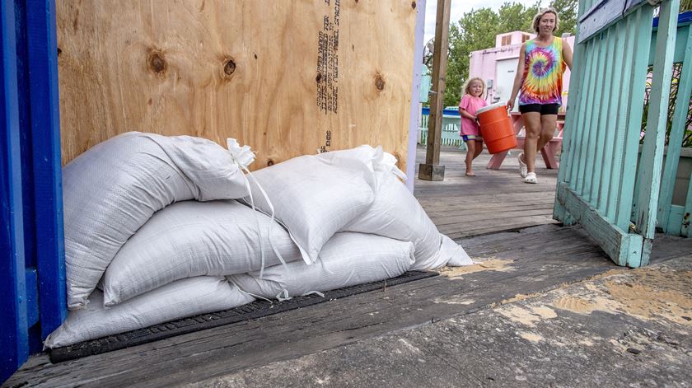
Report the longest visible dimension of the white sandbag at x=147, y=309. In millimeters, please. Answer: 576 millimeters
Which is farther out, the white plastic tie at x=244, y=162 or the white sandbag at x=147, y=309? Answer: the white plastic tie
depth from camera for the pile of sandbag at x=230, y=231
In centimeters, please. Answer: 178.3 centimeters
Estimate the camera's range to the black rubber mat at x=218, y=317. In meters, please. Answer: 1.778 meters
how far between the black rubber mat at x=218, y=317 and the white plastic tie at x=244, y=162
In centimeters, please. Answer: 48.9 centimeters
